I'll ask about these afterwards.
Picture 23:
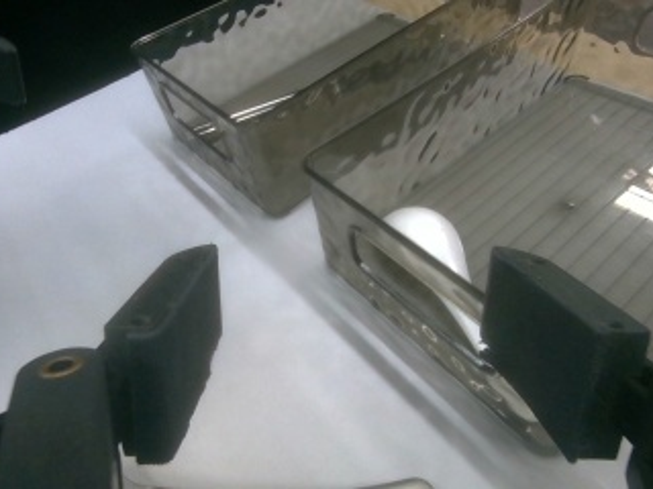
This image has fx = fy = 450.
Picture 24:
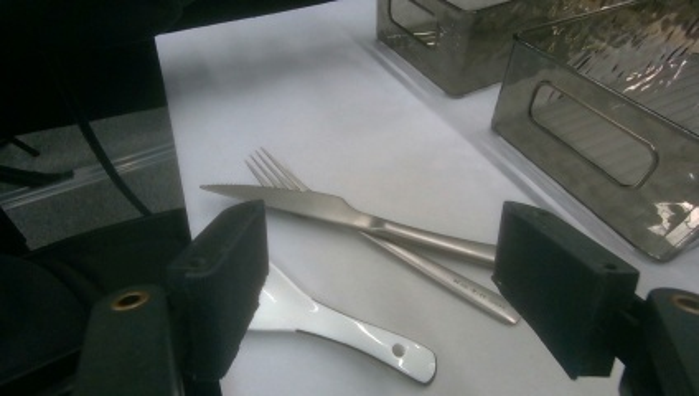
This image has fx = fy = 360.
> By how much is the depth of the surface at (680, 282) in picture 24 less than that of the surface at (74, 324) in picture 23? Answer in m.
0.057 metres
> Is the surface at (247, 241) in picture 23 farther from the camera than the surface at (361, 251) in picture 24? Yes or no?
yes
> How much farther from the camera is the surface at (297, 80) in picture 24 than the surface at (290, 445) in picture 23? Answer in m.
0.159 metres
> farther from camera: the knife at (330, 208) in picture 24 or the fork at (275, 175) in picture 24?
the fork
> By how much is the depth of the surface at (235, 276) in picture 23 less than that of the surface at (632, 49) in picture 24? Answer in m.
0.042 metres
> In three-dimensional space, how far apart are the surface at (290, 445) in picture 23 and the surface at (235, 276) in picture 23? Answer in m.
0.104 metres
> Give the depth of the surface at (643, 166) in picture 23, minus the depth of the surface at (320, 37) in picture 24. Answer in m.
-0.139 metres
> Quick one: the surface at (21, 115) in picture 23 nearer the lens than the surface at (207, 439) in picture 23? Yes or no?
no
